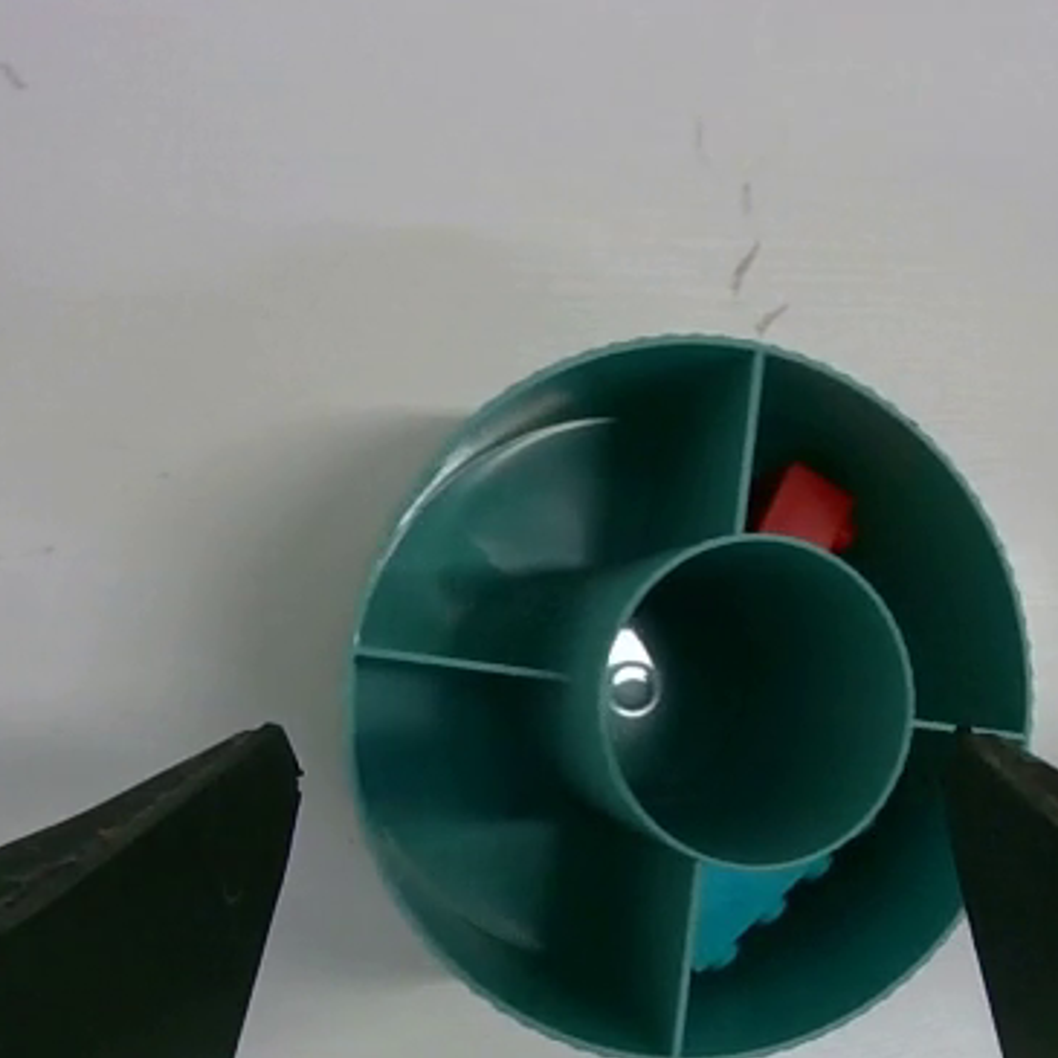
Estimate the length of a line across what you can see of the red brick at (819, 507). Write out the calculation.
Physical size ≈ 2.1 cm
Opposite edges: (771, 494), (849, 516)
Size in the image = √((849 - 771)² + (516 - 494)²) = 81 px
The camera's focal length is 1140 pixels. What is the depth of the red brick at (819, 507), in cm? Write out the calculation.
Depth = focal length · physical size / size in the image = 1140 · 2.1 / 81 = 29.6 cm
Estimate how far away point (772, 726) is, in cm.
27.0
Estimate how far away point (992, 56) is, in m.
0.36
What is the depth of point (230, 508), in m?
0.29
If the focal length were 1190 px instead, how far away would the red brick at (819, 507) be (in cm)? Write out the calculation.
Depth = focal length · physical size / size in the image = 1190 · 2.1 / 81 = 30.9 cm
